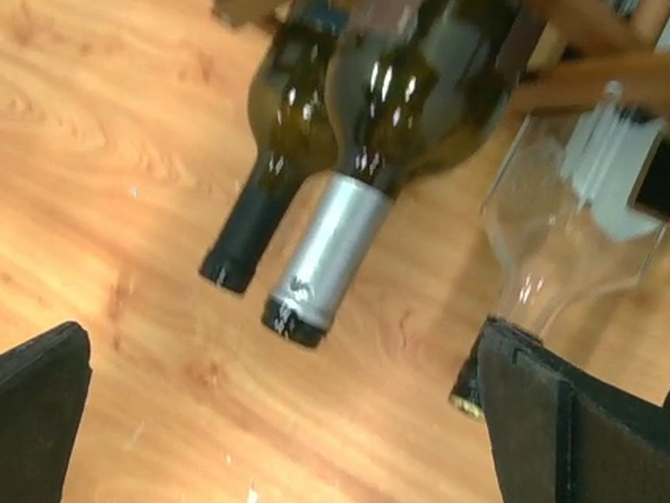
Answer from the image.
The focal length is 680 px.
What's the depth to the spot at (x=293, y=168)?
About 36.9 cm from the camera.
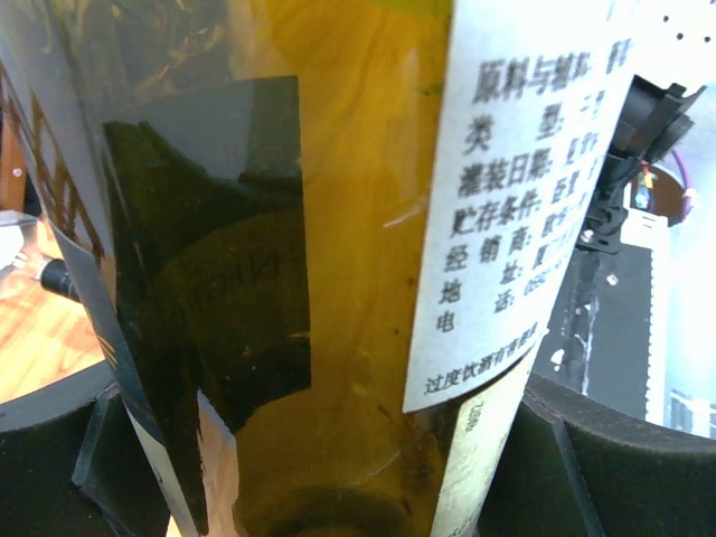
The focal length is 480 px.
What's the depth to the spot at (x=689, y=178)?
About 57.0 cm from the camera.
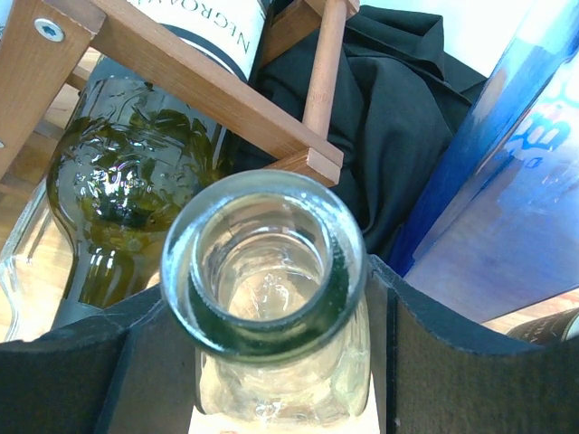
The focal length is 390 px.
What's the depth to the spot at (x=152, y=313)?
About 9.2 cm from the camera.
